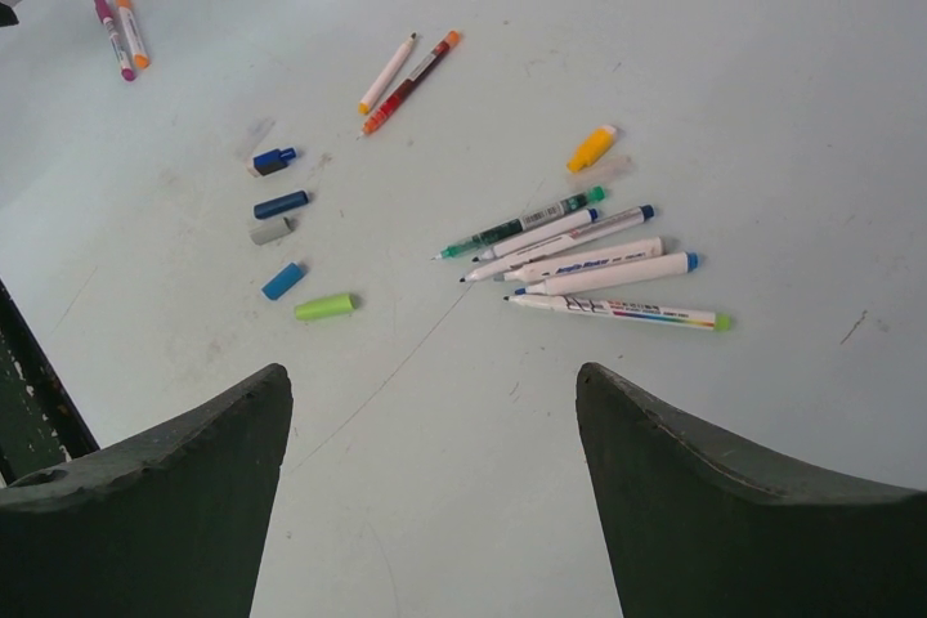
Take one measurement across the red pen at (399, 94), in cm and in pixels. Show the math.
Actual span ≈ 11.7 cm
Endpoints: (364, 133), (458, 32)
Apparent span = sqrt((458 - 364)^2 + (133 - 32)^2) = 138 px
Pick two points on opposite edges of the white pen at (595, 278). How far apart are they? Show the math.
Actual span ≈ 11.0 cm
Endpoints: (518, 293), (696, 260)
Apparent span = sqrt((696 - 518)^2 + (293 - 260)^2) = 181 px
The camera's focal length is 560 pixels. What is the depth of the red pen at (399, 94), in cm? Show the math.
Distance = focal length * actual span / apparent span = 560 * 11.7 / 138 = 47.5 cm
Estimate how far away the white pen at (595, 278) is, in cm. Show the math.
Distance = focal length * actual span / apparent span = 560 * 11.0 / 181 = 34.0 cm
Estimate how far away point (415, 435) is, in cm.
34.4
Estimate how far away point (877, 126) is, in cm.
34.9
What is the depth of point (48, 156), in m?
0.528
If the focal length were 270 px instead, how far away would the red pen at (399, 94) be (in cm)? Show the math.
Distance = focal length * actual span / apparent span = 270 * 11.7 / 138 = 22.9 cm
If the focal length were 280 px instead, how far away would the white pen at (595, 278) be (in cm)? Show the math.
Distance = focal length * actual span / apparent span = 280 * 11.0 / 181 = 17.0 cm
